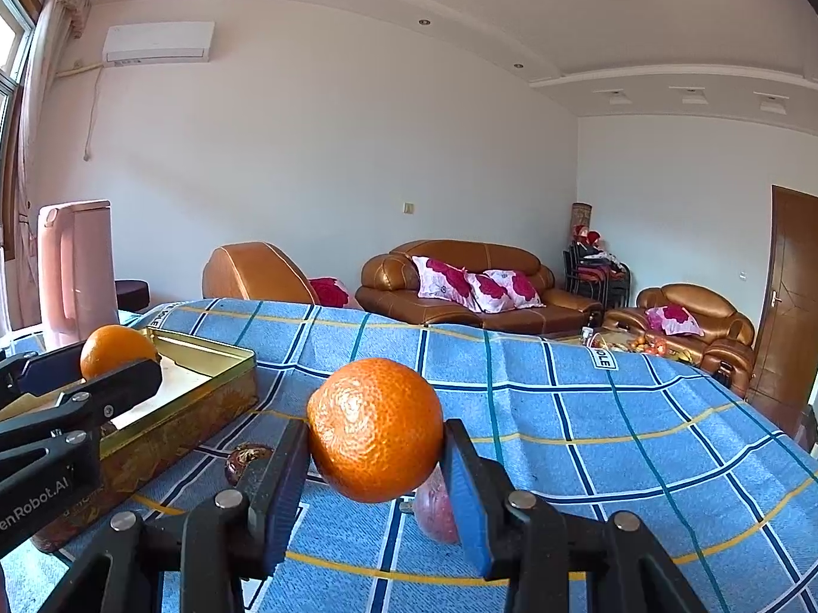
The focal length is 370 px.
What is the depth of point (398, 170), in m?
2.806
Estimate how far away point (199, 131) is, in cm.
204.5
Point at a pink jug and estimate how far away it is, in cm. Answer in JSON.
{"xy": [74, 236], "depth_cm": 35.7}
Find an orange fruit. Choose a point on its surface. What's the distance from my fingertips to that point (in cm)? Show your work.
Where the fingertips would meet: pixel (374, 434), depth ≈ 12.9 cm
Orange fruit: pixel (375, 417), depth ≈ 10.3 cm
Forward = object depth - fingertip depth = 10.3 - 12.9 = -2.6 cm
Right of the fingertips ≈ 0.0 cm
Down from the fingertips ≈ -1.3 cm
Distance = √(forward² + right² + down²) = √((-2.6)² + 0.0² + (-1.3)²) = 2.9 cm
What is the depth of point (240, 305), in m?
0.507
